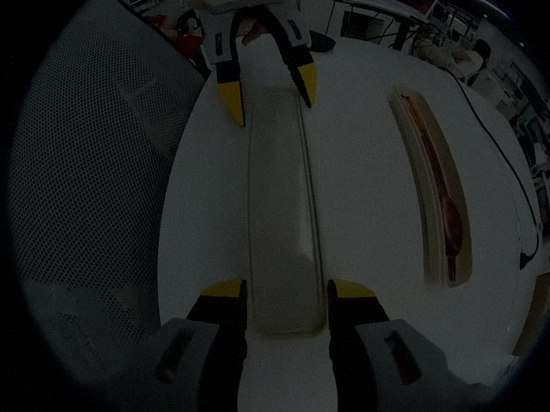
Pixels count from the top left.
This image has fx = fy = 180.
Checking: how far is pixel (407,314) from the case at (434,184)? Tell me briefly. The segment joining pixel (407,314) and the case at (434,184) has a length of 0.116 metres.
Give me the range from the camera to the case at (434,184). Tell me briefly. The case at (434,184) is at a depth of 0.121 metres.
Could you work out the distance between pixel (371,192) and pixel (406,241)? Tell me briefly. Pixel (371,192) and pixel (406,241) are 0.053 metres apart.
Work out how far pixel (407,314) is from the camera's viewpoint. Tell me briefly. The depth of pixel (407,314) is 0.105 metres.
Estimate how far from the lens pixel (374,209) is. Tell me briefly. Pixel (374,209) is at a depth of 0.137 metres.
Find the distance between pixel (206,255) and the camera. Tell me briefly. The distance between the lens and pixel (206,255) is 0.128 metres.
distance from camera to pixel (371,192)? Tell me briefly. From where the picture was taken, pixel (371,192) is about 0.142 metres away.
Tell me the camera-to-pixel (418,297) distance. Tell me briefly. The camera is separated from pixel (418,297) by 0.109 metres.
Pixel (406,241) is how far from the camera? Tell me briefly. Pixel (406,241) is at a depth of 0.127 metres.
